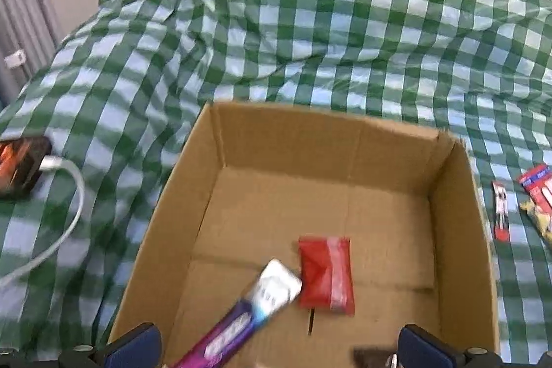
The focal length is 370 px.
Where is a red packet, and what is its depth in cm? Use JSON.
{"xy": [326, 275], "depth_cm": 35.4}
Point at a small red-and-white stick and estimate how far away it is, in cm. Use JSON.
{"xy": [500, 210], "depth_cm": 44.2}
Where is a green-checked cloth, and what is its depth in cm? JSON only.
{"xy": [342, 9], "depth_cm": 50.7}
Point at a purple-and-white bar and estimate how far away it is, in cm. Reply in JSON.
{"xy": [234, 333], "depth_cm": 32.3}
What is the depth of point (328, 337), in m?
0.336
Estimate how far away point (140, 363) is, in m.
0.115
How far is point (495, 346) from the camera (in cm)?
22.6
